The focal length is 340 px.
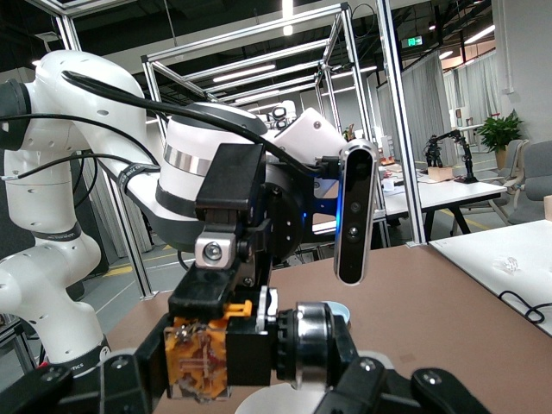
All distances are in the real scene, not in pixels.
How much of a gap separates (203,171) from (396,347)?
68.9cm

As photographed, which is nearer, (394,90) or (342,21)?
(394,90)

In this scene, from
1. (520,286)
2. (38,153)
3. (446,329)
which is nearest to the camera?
(38,153)

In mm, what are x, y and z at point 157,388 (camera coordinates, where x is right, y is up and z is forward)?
(-45, -68, 124)

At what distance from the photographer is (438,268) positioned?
1.08 meters

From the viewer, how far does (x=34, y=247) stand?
2.193 feet

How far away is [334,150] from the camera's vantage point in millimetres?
227

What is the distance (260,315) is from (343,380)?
0.04 meters

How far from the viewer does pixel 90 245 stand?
768 mm

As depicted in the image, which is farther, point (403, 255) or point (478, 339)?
point (403, 255)

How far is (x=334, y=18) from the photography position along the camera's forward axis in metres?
2.01

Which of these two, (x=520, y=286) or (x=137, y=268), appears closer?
(x=520, y=286)

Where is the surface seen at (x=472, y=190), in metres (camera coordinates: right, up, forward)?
(1.263, 0.119, 2.156)

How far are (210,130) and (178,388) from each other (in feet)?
0.52

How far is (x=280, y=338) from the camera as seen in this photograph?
0.13m

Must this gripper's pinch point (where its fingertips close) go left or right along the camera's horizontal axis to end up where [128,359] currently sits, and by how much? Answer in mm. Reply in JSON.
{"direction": "left", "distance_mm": 41}

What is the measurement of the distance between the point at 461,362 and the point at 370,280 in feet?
1.49

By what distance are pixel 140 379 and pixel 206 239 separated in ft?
0.19

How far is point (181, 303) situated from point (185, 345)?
0.052ft

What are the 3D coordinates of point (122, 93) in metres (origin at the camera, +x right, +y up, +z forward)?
(-0.116, 0.086, 0.247)

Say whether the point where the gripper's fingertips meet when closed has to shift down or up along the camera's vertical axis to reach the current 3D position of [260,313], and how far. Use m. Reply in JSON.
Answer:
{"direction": "up", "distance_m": 0.018}

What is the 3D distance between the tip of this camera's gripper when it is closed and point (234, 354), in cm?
3.9

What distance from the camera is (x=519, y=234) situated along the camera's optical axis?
1.21 m

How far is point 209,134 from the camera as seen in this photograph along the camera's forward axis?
22.9 centimetres

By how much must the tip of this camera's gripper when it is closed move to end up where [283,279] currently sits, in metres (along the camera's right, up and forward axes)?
(0.031, -0.211, 1.103)

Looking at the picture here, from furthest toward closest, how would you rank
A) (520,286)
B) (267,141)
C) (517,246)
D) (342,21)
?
(342,21) → (517,246) → (520,286) → (267,141)

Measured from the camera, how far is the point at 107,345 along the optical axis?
30.68 inches
